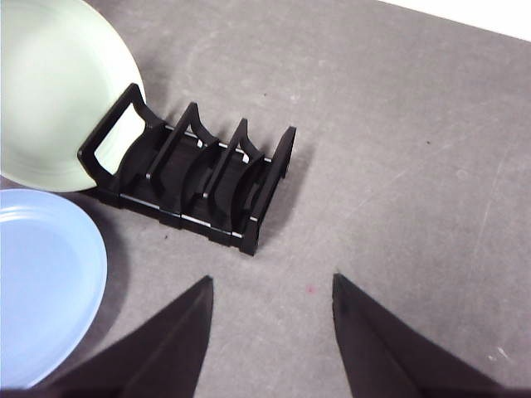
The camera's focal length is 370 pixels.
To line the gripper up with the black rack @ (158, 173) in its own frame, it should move 10.8cm left and 3.5cm down.
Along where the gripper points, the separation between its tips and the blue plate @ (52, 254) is 21.7cm.
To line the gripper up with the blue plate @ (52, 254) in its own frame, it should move 21.4cm left and 11.2cm down.
